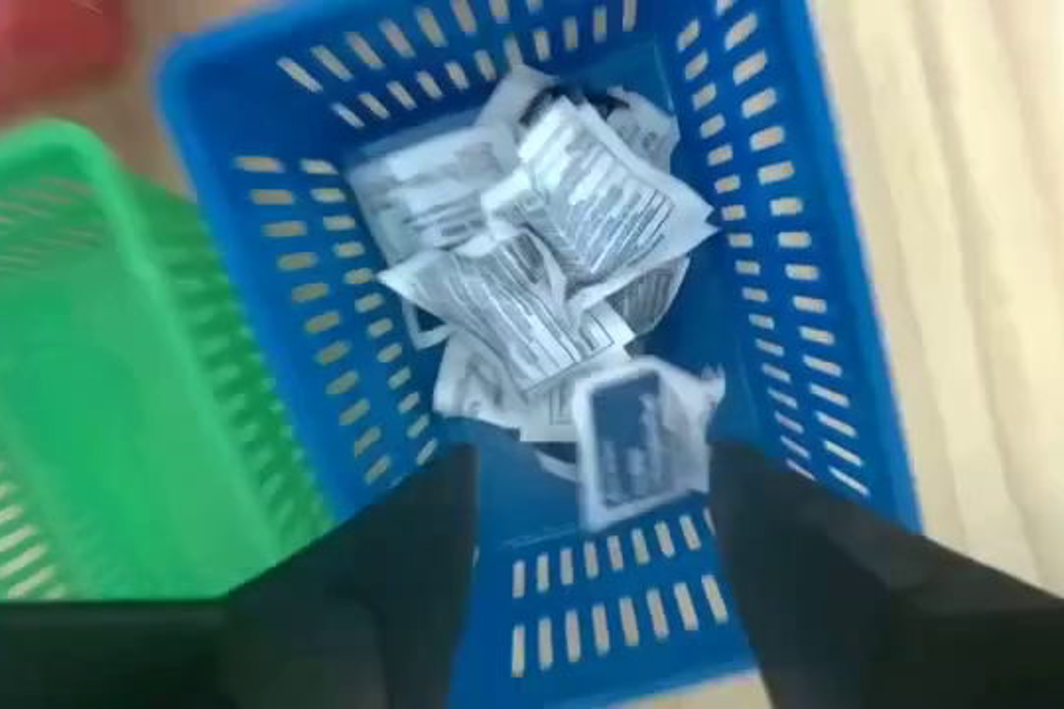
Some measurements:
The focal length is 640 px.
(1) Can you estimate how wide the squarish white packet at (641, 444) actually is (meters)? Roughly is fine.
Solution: 0.03m
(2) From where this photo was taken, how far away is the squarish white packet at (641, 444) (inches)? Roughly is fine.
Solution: 7in
